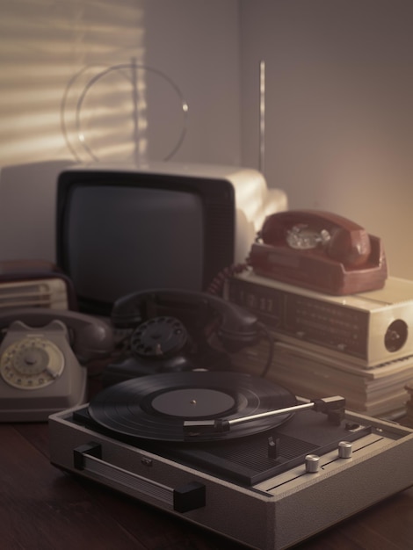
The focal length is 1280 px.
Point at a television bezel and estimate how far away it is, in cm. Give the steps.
Pixel: (160, 180)
Opposite edges: (56, 210), (235, 215)
Apparent span = sqrt((235 - 56)^2 + (215 - 210)^2) = 179 px
True span: about 30.9 cm
Depth = focal length * true span / apparent span = 1280 * 30.9 / 179 = 221.0 cm
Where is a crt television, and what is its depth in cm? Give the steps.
Pixel: (155, 226)
Opposite edges: (56, 245), (281, 201)
Apparent span = sqrt((281 - 56)^2 + (245 - 201)^2) = 229 px
True span: about 40.7 cm
Depth = focal length * true span / apparent span = 1280 * 40.7 / 229 = 227.5 cm
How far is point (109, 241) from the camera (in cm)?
233.3
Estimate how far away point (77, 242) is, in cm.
237.4
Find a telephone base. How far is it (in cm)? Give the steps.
Pixel: (319, 269)
Opposite edges: (249, 262), (386, 276)
Apparent span = sqrt((386 - 249)^2 + (276 - 262)^2) = 138 px
True span: about 22.1 cm
Depth = focal length * true span / apparent span = 1280 * 22.1 / 138 = 205.0 cm
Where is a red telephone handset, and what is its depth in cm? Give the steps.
Pixel: (318, 252)
Opposite edges: (257, 240), (385, 266)
Apparent span = sqrt((385 - 257)^2 + (266 - 240)^2) = 131 px
True span: about 21.1 cm
Depth = focal length * true span / apparent span = 1280 * 21.1 / 131 = 206.2 cm
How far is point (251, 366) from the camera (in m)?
2.14
